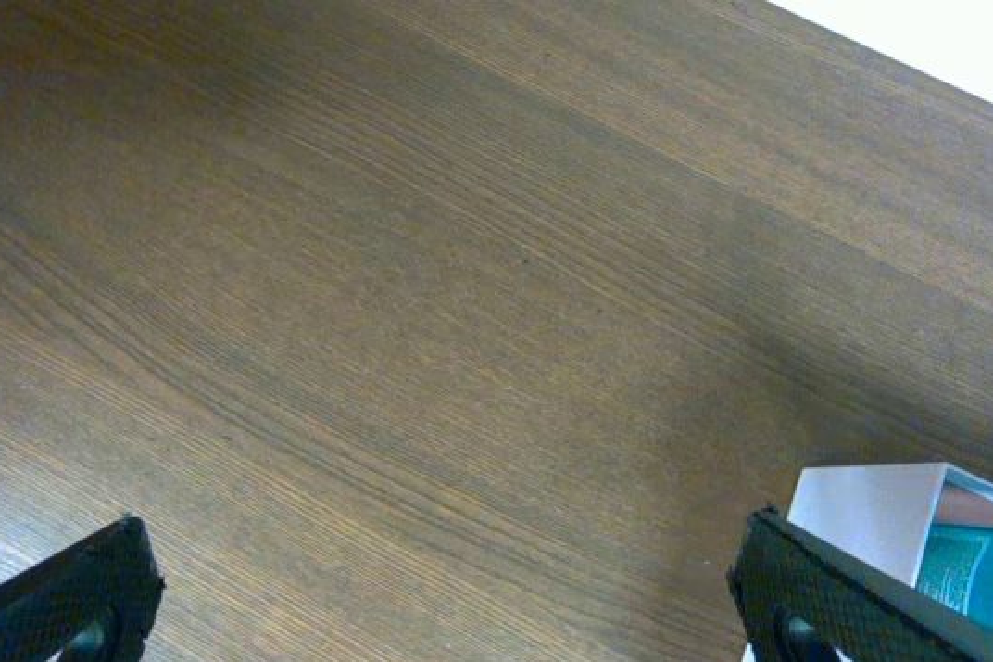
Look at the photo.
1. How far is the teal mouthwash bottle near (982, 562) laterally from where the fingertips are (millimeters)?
199 mm right
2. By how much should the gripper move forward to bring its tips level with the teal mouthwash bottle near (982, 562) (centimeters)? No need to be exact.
9 cm
